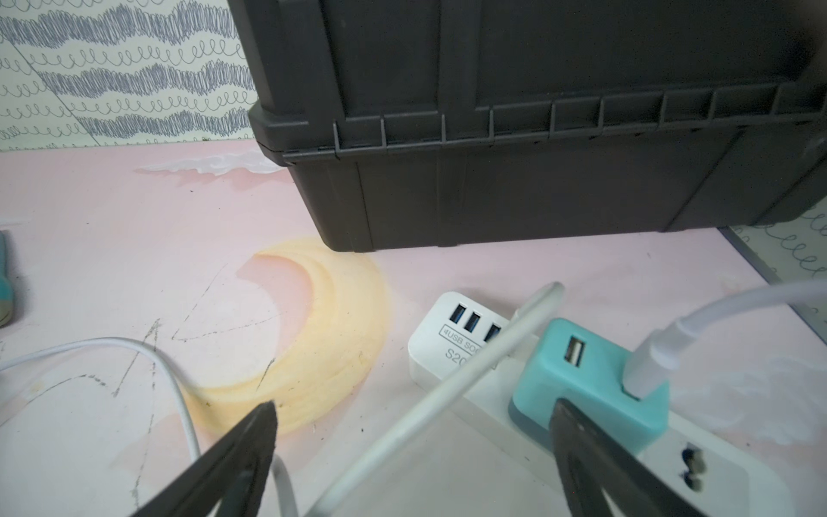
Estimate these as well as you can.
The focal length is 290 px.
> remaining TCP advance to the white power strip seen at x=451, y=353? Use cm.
5.4 centimeters.
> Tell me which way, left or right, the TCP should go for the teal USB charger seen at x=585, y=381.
Right.
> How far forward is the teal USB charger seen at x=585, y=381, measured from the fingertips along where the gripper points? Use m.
0.006 meters.
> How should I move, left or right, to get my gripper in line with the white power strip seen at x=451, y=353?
Right.
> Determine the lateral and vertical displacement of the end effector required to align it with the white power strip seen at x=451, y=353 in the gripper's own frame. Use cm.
Right 2.1 centimeters / down 2.7 centimeters.
